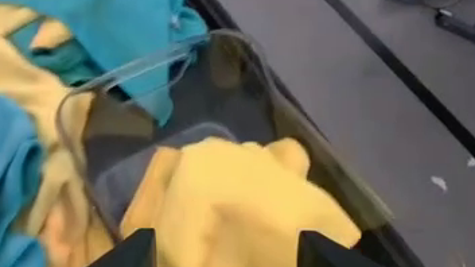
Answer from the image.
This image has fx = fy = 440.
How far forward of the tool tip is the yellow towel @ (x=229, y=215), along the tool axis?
152 mm
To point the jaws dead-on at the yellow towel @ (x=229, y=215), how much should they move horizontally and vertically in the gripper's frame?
right 13 mm, down 66 mm
